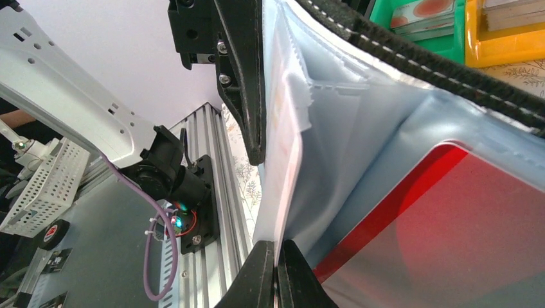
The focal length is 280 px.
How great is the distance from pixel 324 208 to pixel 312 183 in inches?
0.47

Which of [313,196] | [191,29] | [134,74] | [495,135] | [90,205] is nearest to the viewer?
[495,135]

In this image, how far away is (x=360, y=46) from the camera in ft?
0.198

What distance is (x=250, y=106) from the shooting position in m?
0.116

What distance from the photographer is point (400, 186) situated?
0.077 m

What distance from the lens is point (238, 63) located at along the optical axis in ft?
0.384

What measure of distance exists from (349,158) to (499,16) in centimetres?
43.5

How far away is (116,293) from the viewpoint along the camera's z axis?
458 mm

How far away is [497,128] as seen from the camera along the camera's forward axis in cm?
6.0

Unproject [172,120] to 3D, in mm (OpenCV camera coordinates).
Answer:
(-268, -96, 730)

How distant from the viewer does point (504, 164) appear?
0.064m

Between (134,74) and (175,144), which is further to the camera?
(134,74)

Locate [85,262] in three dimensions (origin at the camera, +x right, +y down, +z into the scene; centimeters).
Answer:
(-38.7, 21.9, 56.2)

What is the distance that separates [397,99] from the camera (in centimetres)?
6.3

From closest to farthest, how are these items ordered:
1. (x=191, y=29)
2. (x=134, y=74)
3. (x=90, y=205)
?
(x=191, y=29) < (x=134, y=74) < (x=90, y=205)

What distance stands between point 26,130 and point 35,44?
123.9cm

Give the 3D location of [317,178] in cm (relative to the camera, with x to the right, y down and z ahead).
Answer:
(1.3, 0.7, 8.2)

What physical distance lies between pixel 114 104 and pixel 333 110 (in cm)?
35.4

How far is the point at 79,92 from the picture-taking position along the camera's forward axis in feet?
1.005

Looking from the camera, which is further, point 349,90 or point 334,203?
point 334,203

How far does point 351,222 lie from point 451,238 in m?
0.030

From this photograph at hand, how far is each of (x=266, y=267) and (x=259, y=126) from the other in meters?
0.060

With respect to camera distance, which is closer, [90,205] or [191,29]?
[191,29]
